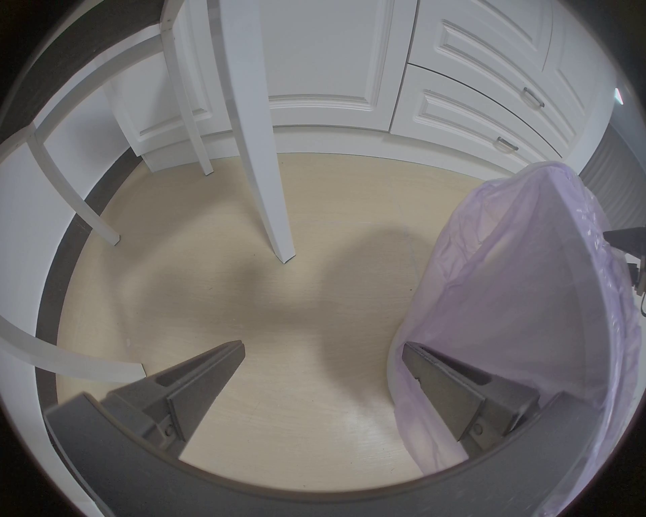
### Which sits in front relative to the camera, the surface at <455, 178> or the surface at <208, 346>? Reply in plain English.
It's the surface at <208, 346>.

### Please compute the straight-line distance between the surface at <199, 176> and the surface at <455, 178>. Use cm. Reply in plain English.
Roughly 77.5 cm in a straight line.

### How much distance lies between the surface at <264, 103> and the surface at <208, 346>, point to point, in cm? Reply in plain English.
roughly 29.3 cm

### I wonder if the surface at <199, 176> is further away from the camera than the surface at <351, 371>. Answer yes or no.
Yes

### closer to camera: the surface at <343, 122> or the surface at <264, 103>? Reply in plain English.
Closer: the surface at <264, 103>

### How far is the surface at <235, 114> from where the picture was taken, in cm? Reply in plain English.
9.2 cm from the camera.

### What is the distance between the surface at <235, 114> and the surface at <351, 371>, measured point to point, in cm? Reply in plain English.
Estimated: 29.3 cm.

